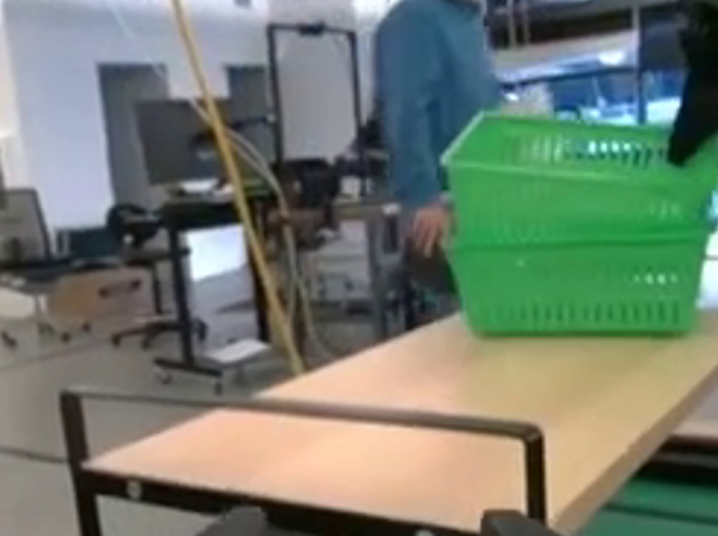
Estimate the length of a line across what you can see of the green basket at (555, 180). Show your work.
Real span ≈ 14.7 cm
Edge pixels: (449, 178), (716, 178)
Apparent span = 716 − 449 = 267 px
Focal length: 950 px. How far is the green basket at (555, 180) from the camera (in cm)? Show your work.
Distance from the camera = focal length × real span ÷ apparent span = 950 × 14.7 ÷ 267 = 52.3 cm
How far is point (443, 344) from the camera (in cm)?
56.2
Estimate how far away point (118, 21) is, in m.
5.428
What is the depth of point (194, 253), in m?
5.003
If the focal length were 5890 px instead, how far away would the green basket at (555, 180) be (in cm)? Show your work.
Distance from the camera = focal length × real span ÷ apparent span = 5890 × 14.7 ÷ 267 = 324.3 cm
